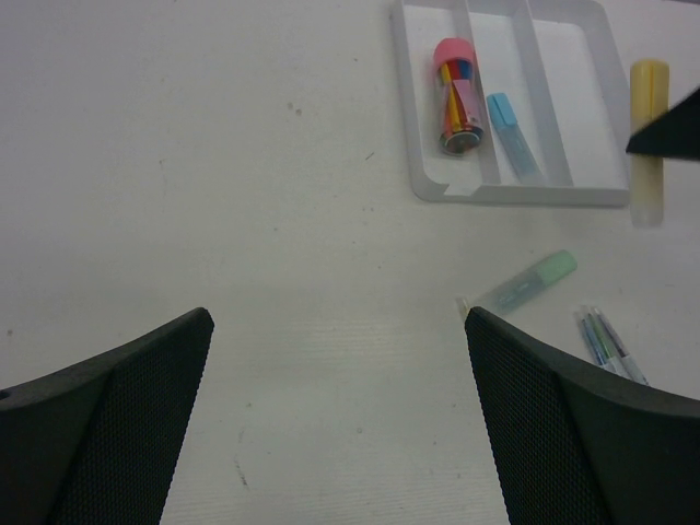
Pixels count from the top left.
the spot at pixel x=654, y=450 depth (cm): 5.4
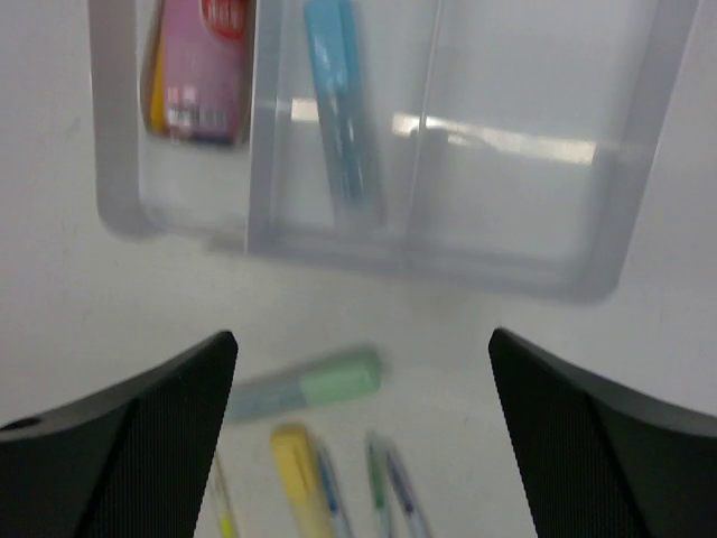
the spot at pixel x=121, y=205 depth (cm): 24.1
